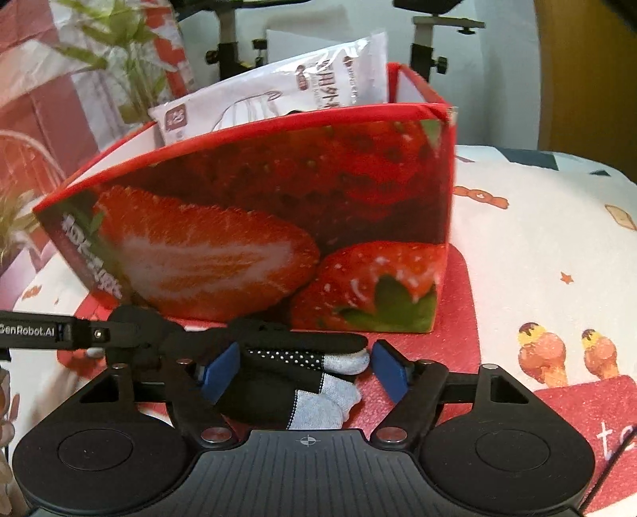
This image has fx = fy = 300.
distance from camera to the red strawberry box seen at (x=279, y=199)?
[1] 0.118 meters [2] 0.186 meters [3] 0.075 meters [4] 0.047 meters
1
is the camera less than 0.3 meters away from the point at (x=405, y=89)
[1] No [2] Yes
2
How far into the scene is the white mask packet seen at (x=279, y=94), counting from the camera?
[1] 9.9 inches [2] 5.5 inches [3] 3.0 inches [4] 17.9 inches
1
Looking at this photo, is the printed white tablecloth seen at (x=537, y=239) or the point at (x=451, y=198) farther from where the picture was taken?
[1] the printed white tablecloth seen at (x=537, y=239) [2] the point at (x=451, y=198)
1
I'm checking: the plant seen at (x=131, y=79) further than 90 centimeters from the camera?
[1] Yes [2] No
2
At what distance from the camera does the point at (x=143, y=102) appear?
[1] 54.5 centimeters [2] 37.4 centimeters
1
